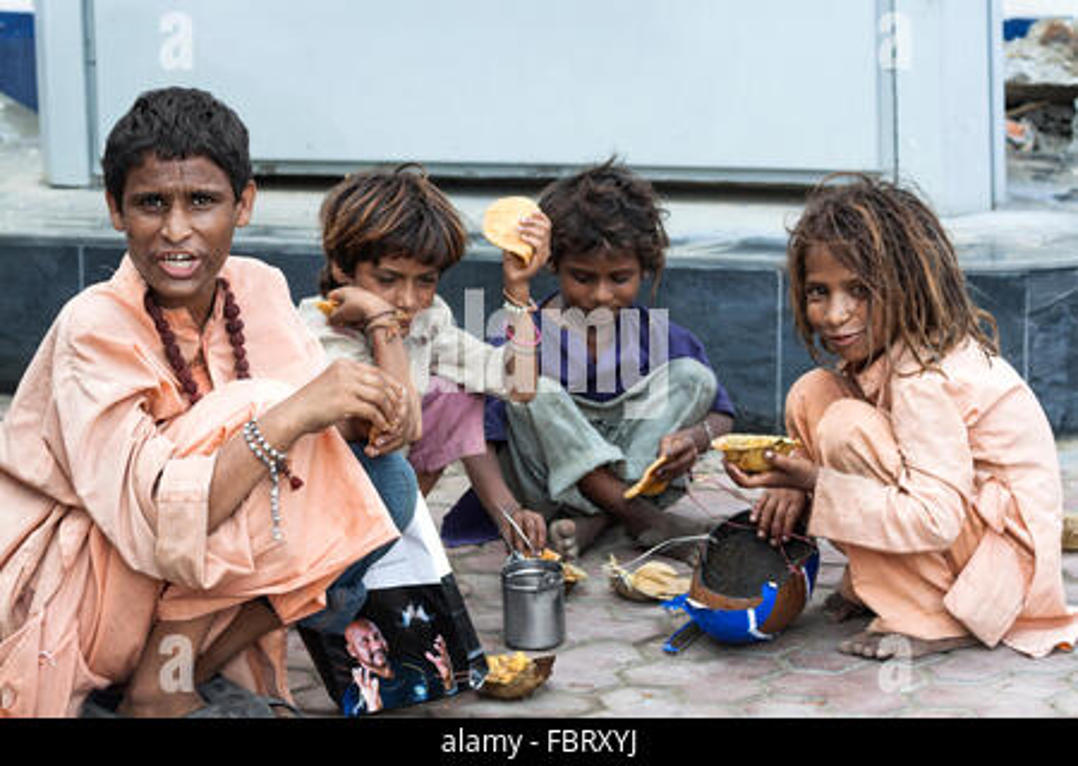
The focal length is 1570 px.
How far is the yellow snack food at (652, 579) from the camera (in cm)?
370.1
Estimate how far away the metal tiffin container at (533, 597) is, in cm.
337.5
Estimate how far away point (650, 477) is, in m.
3.867
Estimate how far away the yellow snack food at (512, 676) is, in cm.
305.3
